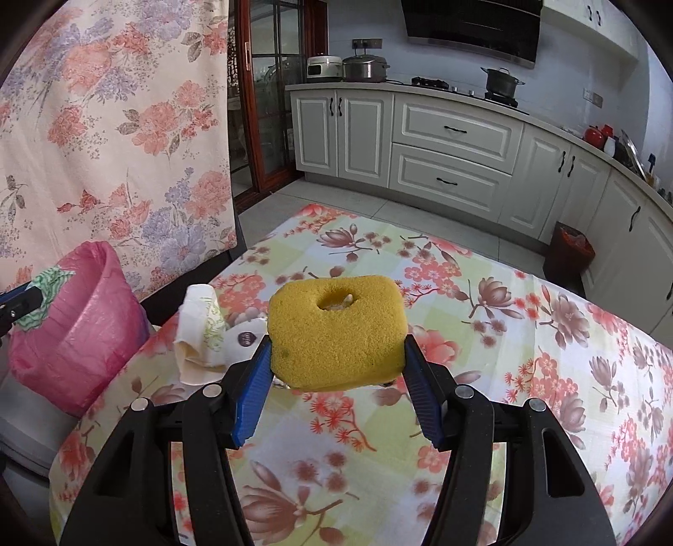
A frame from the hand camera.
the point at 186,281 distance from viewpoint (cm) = 58.8
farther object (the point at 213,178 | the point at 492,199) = point at 492,199
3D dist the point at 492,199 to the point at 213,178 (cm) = 141.9
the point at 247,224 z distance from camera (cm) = 156.0
